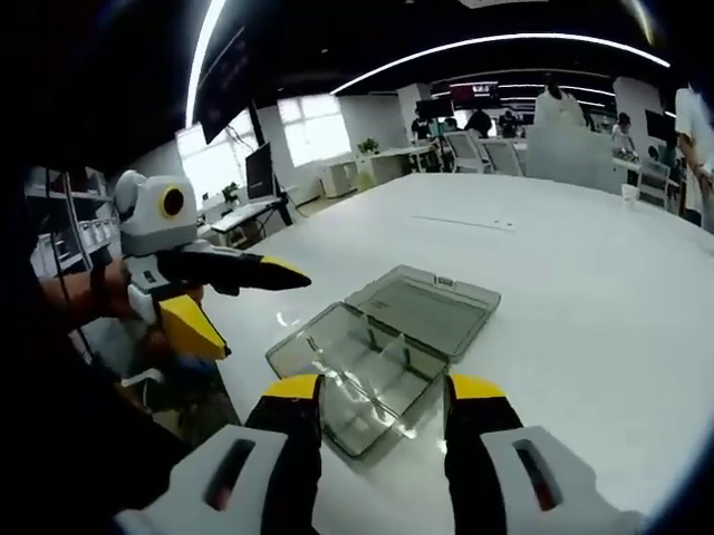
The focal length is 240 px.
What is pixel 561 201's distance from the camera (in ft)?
1.81

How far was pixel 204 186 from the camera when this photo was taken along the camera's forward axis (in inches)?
130.04

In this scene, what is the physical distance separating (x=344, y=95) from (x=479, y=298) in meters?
6.09

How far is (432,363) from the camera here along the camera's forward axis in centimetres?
21.0

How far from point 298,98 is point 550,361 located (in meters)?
5.74

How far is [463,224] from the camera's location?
527mm

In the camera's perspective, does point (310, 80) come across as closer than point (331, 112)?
Yes

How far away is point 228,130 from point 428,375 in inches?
195.57

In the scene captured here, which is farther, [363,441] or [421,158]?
[421,158]

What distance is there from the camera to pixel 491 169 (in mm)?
1820

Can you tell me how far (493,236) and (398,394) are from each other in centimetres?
37.5

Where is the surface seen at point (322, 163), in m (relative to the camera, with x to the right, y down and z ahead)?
(-1.171, -2.433, 4.777)

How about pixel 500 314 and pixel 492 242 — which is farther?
pixel 492 242

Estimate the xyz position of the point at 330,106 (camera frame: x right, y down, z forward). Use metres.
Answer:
(-1.038, -3.854, 4.419)

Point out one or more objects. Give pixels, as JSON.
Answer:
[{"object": "white tabletop", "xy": [580, 290]}]

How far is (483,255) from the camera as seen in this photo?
39.4 cm

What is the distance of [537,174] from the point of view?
2.711ft

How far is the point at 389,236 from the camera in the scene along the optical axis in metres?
0.55
